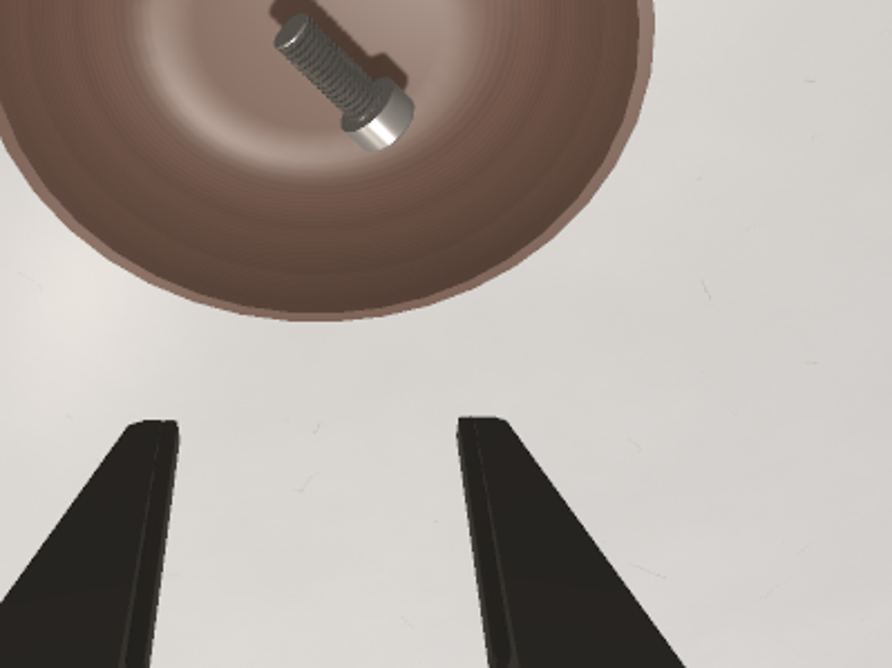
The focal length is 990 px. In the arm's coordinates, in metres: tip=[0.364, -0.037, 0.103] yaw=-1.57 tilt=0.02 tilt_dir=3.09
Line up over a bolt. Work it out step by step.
Bolt: pixel (347, 86)
Where the gripper would land: (318, 7)
Gap right in the image: about 0.007 m
Gap up in the image: about -0.012 m
Image right, in the arm's axes = (cos(yaw), sin(yaw)) = (cos(-1.57), sin(-1.57)) = (0.001, -1.000)
Image up, in the arm's axes = (-sin(yaw), cos(yaw)) = (1.000, 0.001)
Move = gap right * image right + gap up * image up = 0.007 * (0.001, -1.000) + (-0.012) * (1.000, 0.001) = (-0.012, -0.007) m
New position = tip + move = (0.364, -0.037) + (-0.012, -0.007) = (0.352, -0.044) m
Distance to move = sqrt((-0.012)^2 + (-0.007)^2) = 0.014 m
Lined up before moving (within 0.02 m)? 0.014 < 0.02, so yes
